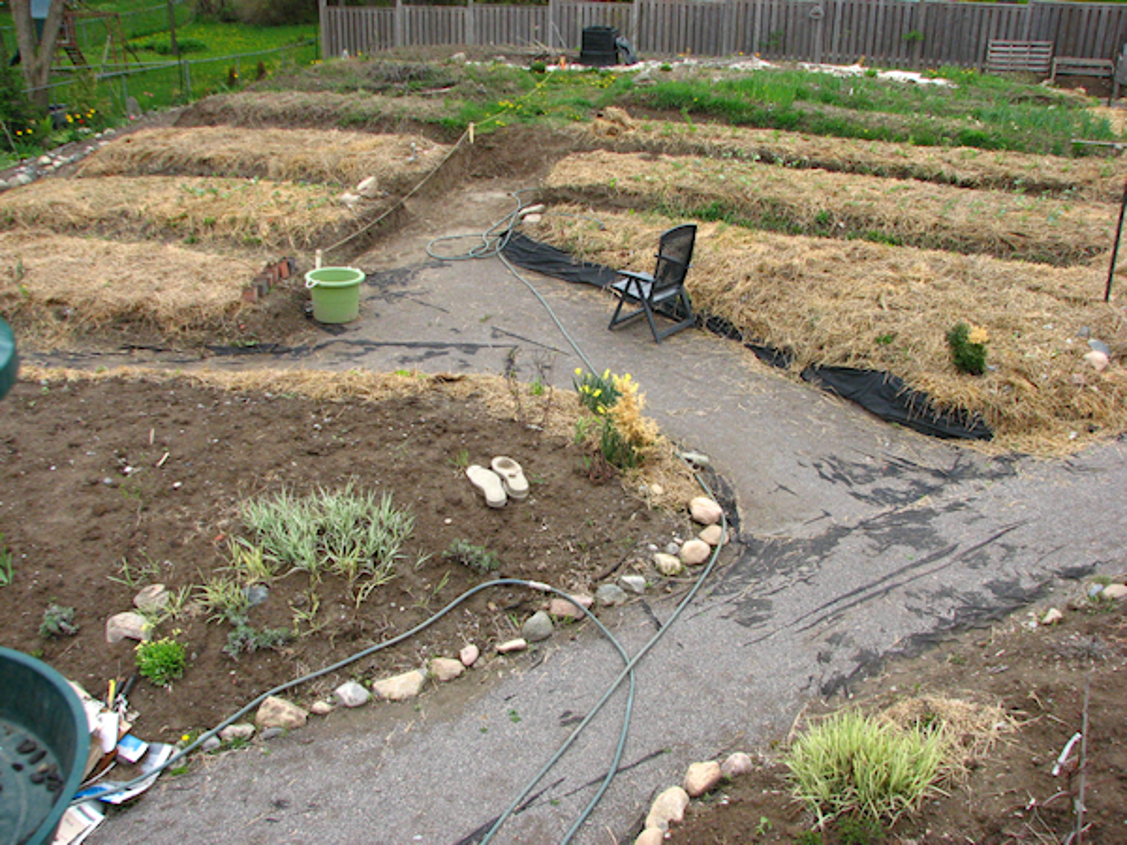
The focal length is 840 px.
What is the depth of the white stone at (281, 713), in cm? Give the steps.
Opposite edges: (255, 714), (307, 712)
Real size: about 21.9 cm
Apparent size = sqrt((307 - 255)^2 + (714 - 712)^2) = 52 px
Distance from the camera = focal length * real size / apparent size = 840 * 21.9 / 52 = 353.8 cm
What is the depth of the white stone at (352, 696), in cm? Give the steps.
Opposite edges: (334, 694), (371, 694)
Real size: about 16.0 cm
Apparent size = 371 - 334 = 37 px
Distance from the camera = focal length * real size / apparent size = 840 * 16.0 / 37 = 363.2 cm
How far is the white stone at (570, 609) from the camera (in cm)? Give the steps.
Opposite edges: (549, 604), (592, 604)
Real size: about 21.5 cm
Apparent size = 592 - 549 = 43 px
Distance from the camera = focal length * real size / apparent size = 840 * 21.5 / 43 = 420.0 cm
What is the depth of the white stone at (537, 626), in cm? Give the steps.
Opposite edges: (522, 627), (554, 627)
Real size: about 15.4 cm
Apparent size = 554 - 522 = 32 px
Distance from the camera = focal length * real size / apparent size = 840 * 15.4 / 32 = 404.2 cm
